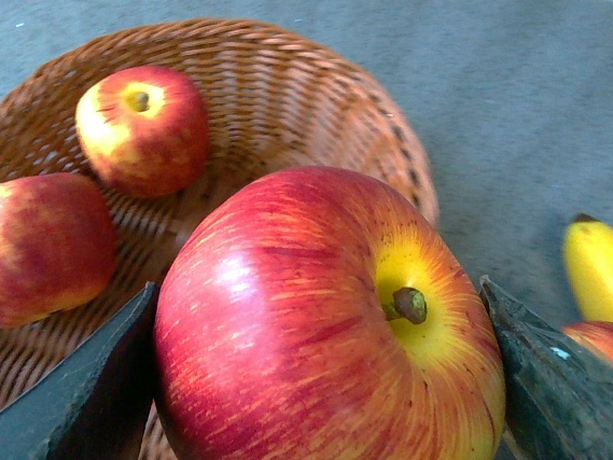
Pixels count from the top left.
(1) will need to grip the stem-up apple at column 141, row 129, how wide is it
(in metres)
Solution: 0.068 meters.
(2) Can you tell me which is farther away, the stem-up apple at column 141, row 129 or the held apple at column 301, row 310?
Solution: The stem-up apple.
(3) Next, the distance between the side-lying apple at column 22, row 248 and the stem-up apple at column 141, row 129. (in metres)
Solution: 0.078 meters.
